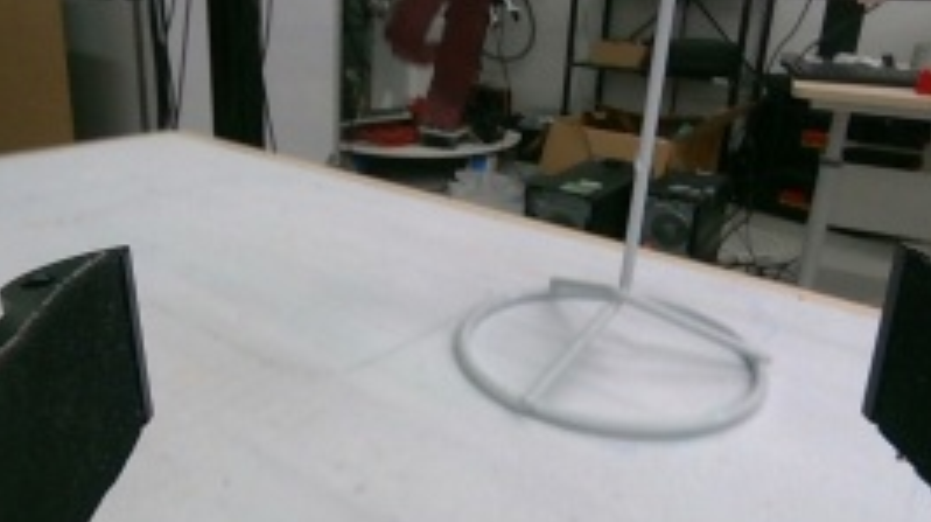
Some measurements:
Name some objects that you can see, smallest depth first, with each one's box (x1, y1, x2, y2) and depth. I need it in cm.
cardboard box: [539, 109, 746, 179], 260.6 cm
cardboard box: [588, 42, 651, 70], 321.9 cm

